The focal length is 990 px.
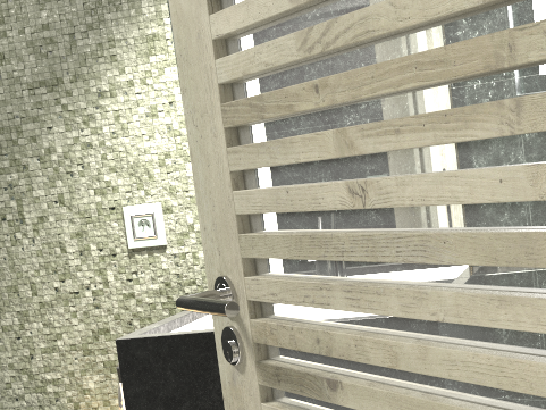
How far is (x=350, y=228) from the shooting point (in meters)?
1.28

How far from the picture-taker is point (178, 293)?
3079 mm

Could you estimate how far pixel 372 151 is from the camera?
46.2 inches

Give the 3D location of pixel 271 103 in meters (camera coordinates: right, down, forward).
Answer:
(0.00, -0.14, 1.38)

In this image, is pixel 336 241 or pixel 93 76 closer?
pixel 336 241

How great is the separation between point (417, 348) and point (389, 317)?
0.09 m

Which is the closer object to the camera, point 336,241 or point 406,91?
point 406,91

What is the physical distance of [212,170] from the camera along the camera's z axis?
1.58m

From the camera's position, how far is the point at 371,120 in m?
1.20

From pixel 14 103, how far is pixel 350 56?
2168mm

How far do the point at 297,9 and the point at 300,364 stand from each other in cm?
51

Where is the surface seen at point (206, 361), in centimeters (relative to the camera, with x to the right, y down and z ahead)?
(-16, 37, 239)

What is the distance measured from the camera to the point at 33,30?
3.17 m

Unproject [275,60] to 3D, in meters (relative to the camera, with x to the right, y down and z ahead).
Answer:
(0.01, -0.19, 1.36)

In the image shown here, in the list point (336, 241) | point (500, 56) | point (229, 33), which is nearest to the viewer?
point (500, 56)

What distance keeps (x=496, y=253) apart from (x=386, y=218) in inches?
9.0

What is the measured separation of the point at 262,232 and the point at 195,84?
0.27 m

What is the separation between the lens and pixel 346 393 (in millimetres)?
1300

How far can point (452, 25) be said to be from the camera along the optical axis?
1046mm

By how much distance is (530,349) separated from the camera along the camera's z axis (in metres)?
0.99

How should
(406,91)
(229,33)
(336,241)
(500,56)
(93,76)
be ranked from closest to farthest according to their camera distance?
1. (500,56)
2. (406,91)
3. (336,241)
4. (229,33)
5. (93,76)

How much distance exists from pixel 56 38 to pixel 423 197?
2.26m

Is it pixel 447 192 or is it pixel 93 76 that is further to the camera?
pixel 93 76
